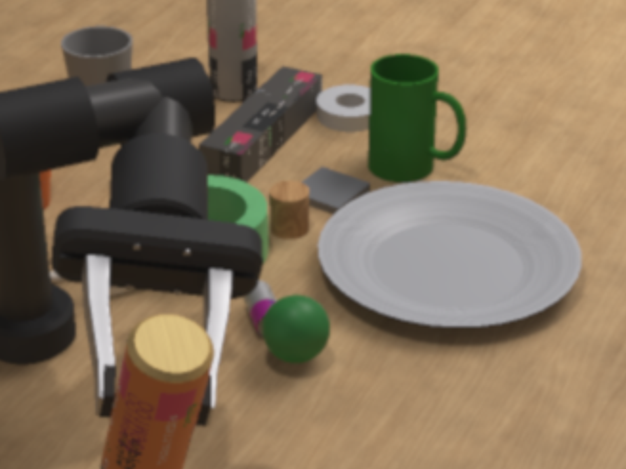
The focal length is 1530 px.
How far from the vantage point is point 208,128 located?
116.9 centimetres

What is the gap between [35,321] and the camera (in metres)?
1.262

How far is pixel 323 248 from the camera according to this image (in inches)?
54.40

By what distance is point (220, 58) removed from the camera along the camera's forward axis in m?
1.629

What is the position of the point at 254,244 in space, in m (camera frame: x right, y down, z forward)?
(-0.040, 0.007, 1.053)

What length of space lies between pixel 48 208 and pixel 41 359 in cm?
24.7

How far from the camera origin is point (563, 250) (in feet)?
4.549

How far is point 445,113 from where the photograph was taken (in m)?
1.640

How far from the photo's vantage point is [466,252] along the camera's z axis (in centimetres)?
140.6

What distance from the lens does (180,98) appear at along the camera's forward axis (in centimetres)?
114.5

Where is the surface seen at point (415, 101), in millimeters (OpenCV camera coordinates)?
(98, -127, 1470)

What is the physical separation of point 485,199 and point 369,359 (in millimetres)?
259

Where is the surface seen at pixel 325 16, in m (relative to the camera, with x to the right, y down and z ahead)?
(0.015, -0.263, 1.846)

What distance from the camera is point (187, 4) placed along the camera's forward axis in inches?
73.68
